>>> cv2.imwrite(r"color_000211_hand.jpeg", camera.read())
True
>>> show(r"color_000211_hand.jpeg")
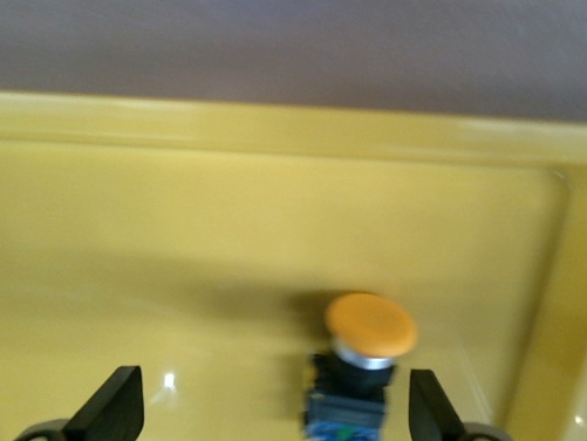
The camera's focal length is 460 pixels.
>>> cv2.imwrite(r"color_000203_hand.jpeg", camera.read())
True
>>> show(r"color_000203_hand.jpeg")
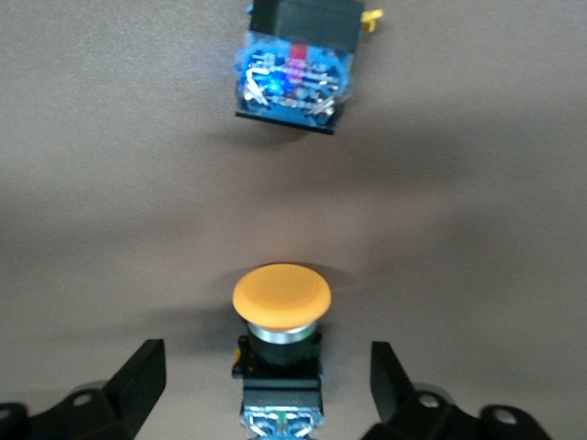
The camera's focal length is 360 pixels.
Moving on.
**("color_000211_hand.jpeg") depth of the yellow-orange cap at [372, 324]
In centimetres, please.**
19.9

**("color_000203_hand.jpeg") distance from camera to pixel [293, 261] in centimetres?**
15.8

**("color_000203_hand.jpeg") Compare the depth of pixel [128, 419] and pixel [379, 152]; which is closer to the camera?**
pixel [128, 419]

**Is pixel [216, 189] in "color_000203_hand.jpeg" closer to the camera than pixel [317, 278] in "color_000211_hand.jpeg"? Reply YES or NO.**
YES.

